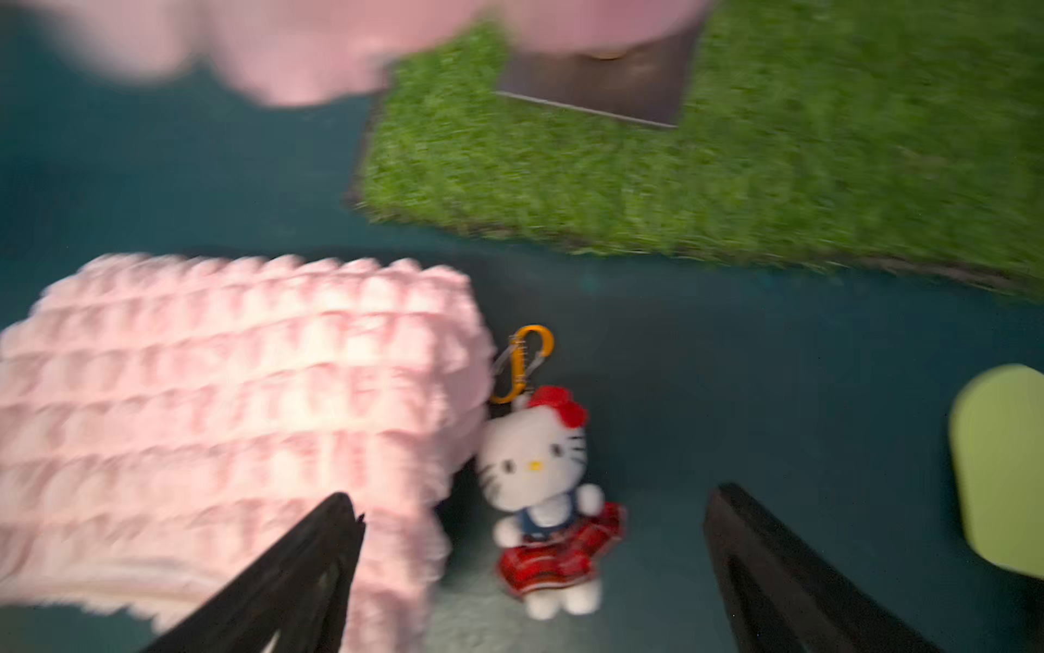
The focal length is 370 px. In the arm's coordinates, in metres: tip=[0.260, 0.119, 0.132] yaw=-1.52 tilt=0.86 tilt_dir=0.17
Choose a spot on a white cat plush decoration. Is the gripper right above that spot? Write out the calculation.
White cat plush decoration: pixel (536, 469)
Spot straight below the gripper: (548, 499)
Error right in the picture ≈ -0.005 m
Error up in the picture ≈ 0.012 m
Picture right, in the arm's axes = (cos(yaw), sin(yaw)) = (cos(-1.52), sin(-1.52)) = (0.051, -0.999)
Picture up, in the arm's axes = (-sin(yaw), cos(yaw)) = (0.999, 0.051)
Move = error right * picture right + error up * picture up = -0.005 * (0.051, -0.999) + 0.012 * (0.999, 0.051) = (0.012, 0.006) m
Target = tip + move = (0.260, 0.119) + (0.012, 0.006) = (0.272, 0.125) m
Distance to move = sqrt(0.012^2 + 0.006^2) = 0.013 m
Lined up (within 0.02 m)? 0.013 < 0.02, so yes
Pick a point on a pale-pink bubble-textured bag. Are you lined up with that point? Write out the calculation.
Pale-pink bubble-textured bag: pixel (225, 407)
Spot straight below the gripper: (548, 499)
Error right in the picture ≈ -0.157 m
Error up in the picture ≈ 0.038 m
Picture right, in the arm's axes = (cos(yaw), sin(yaw)) = (cos(-1.52), sin(-1.52)) = (0.051, -0.999)
Picture up, in the arm's axes = (-sin(yaw), cos(yaw)) = (0.999, 0.051)
Move = error right * picture right + error up * picture up = -0.157 * (0.051, -0.999) + 0.038 * (0.999, 0.051) = (0.030, 0.159) m
Target = tip + move = (0.260, 0.119) + (0.030, 0.159) = (0.290, 0.278) m
Distance to move = sqrt(0.030^2 + 0.159^2) = 0.162 m
Lined up (within 0.02 m)? 0.162 >= 0.02, so no
